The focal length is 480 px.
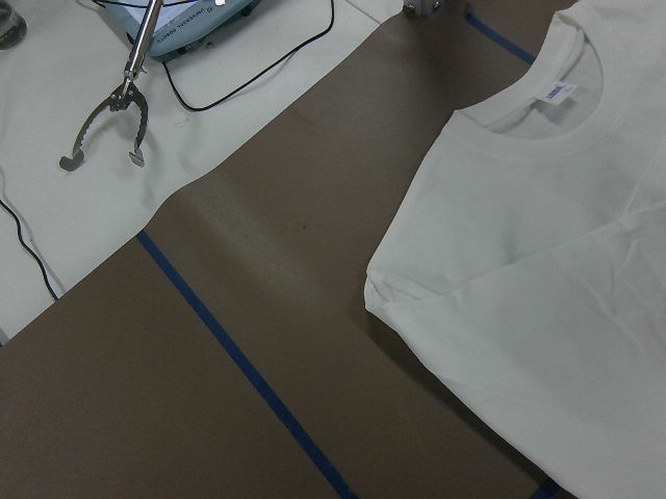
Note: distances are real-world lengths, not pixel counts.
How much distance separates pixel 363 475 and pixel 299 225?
219 mm

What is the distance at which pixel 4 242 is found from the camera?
629 millimetres

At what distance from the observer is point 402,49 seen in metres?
0.51

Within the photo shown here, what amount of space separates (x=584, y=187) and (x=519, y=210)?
5.9 centimetres

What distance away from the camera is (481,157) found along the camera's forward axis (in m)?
0.44

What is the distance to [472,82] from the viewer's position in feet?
1.57

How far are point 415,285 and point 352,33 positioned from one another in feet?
1.36

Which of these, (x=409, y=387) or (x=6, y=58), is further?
(x=6, y=58)

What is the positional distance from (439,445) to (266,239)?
22.9 cm

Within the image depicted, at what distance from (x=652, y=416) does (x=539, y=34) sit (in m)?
0.37

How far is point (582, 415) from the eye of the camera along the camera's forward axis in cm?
35.1

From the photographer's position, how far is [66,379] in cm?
43.3

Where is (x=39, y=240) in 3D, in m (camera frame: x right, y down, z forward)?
(-0.378, -0.015, 0.621)

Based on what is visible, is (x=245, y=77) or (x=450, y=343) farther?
(x=245, y=77)

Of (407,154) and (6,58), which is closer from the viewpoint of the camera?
(407,154)

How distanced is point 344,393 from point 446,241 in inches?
6.11

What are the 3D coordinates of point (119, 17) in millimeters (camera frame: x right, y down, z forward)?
(-310, -341, 699)

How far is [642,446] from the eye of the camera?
1.110ft

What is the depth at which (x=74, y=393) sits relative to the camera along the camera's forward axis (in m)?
0.43

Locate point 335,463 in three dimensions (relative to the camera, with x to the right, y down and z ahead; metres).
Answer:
(0.002, 0.162, 0.372)

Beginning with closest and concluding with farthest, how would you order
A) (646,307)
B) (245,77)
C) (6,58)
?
(646,307) → (245,77) → (6,58)

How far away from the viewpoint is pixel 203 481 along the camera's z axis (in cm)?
38.3

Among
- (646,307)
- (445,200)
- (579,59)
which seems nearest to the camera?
(646,307)
